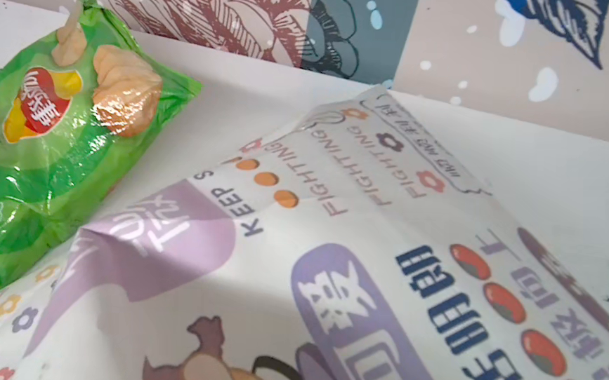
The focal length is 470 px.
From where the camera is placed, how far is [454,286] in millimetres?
178

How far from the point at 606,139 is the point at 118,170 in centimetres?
40.6

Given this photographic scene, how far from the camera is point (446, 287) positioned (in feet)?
0.575

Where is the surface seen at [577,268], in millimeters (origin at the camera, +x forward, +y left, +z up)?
(387, -180, -54)

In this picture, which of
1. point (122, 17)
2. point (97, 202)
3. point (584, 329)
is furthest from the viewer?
point (122, 17)

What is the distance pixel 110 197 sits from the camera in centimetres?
36.7

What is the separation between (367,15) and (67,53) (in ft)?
0.851

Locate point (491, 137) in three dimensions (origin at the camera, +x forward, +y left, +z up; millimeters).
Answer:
(453, -145, 38)

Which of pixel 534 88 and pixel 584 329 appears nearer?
pixel 584 329

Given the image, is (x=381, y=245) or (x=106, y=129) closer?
(x=381, y=245)

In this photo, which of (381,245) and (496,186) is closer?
(381,245)

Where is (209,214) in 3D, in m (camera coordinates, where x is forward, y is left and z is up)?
(0.141, 0.029, -0.007)

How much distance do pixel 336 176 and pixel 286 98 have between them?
0.917 feet

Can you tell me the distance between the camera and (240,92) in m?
0.454

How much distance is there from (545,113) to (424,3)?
14.0 centimetres

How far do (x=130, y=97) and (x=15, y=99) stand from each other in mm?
111

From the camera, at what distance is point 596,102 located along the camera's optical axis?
18.30 inches

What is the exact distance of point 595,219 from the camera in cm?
41.5

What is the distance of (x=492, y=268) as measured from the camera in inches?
7.79

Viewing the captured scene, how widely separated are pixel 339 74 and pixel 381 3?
0.073m

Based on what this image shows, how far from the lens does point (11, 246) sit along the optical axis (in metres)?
0.293

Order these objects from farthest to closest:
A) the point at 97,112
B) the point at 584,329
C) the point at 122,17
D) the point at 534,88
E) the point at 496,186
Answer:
the point at 122,17 > the point at 534,88 > the point at 496,186 > the point at 97,112 > the point at 584,329

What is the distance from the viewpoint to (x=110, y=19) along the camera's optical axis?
0.345 meters
